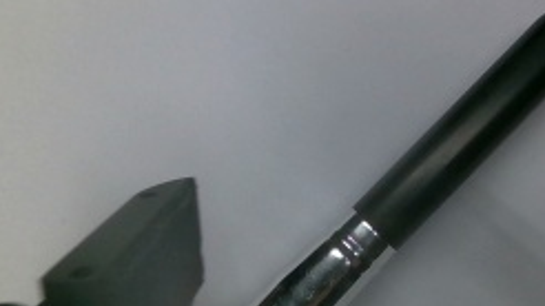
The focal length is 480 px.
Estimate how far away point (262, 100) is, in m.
0.149
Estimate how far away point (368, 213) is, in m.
0.125
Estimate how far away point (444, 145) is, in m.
0.125
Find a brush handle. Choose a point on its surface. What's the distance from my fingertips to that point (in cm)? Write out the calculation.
Where the fingertips would meet: at (382, 200), depth ≈ 11.2 cm
Brush handle: at (475, 134), depth ≈ 12.4 cm
Forward = object depth - fingertip depth = 12.4 - 11.2 = 1.2 cm
Right of the fingertips ≈ 2.5 cm
Down from the fingertips ≈ -1.6 cm
Distance = √(forward² + right² + down²) = √(1.2² + 2.5² + (-1.6)²) = 3.2 cm
